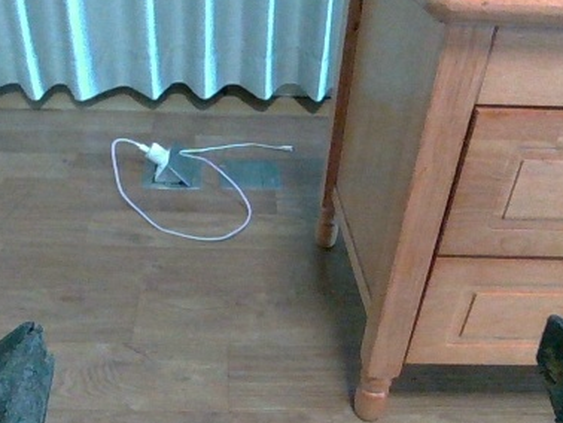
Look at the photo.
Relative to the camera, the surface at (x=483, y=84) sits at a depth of 19.1 in.
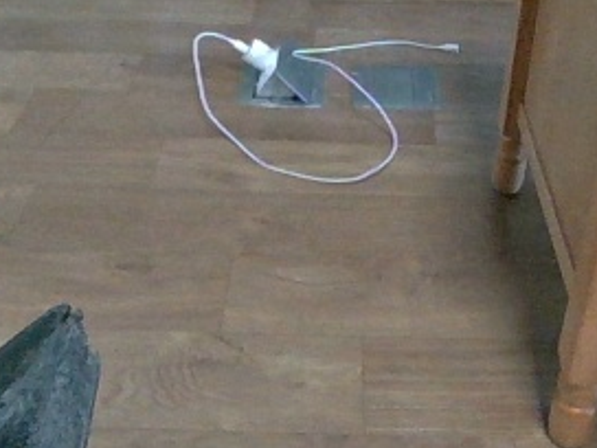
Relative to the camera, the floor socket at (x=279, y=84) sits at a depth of 48.2 in.
